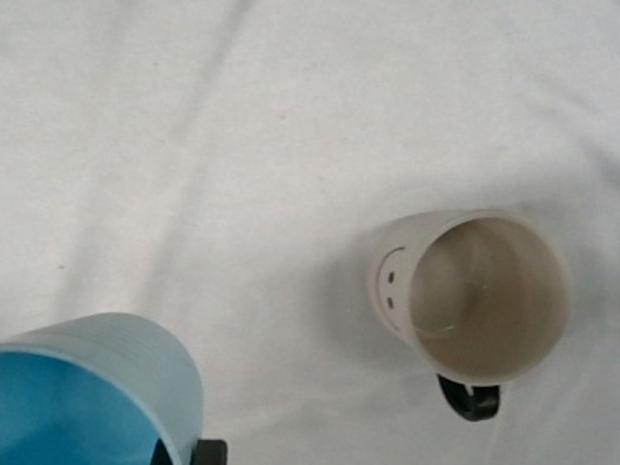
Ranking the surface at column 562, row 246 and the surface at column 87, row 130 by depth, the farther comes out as the surface at column 562, row 246.
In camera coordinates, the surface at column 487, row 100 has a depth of 17.2 inches.
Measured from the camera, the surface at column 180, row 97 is 15.8 inches away.
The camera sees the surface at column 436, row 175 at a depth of 17.1 inches.
